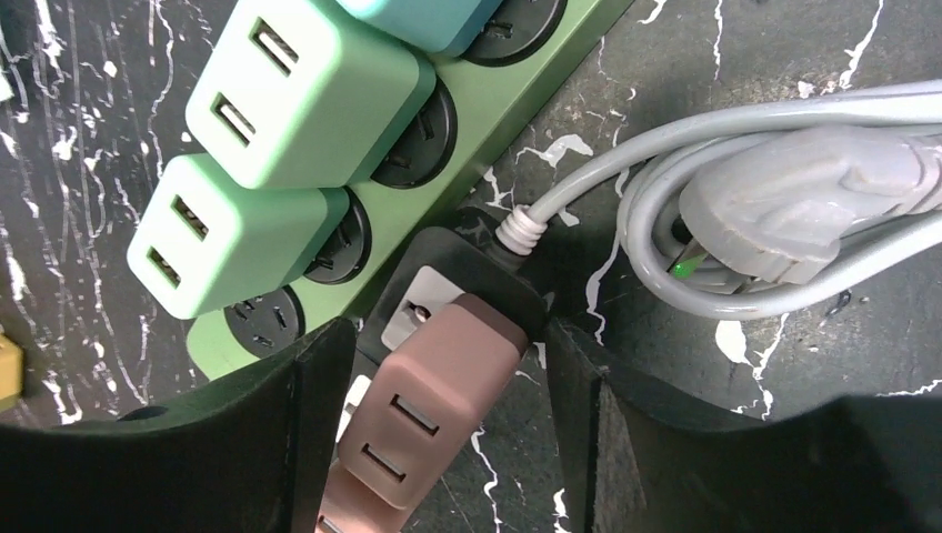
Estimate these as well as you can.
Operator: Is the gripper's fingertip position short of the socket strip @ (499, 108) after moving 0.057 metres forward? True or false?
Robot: false
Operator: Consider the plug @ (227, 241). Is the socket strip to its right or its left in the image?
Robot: right
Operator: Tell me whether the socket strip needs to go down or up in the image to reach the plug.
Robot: down
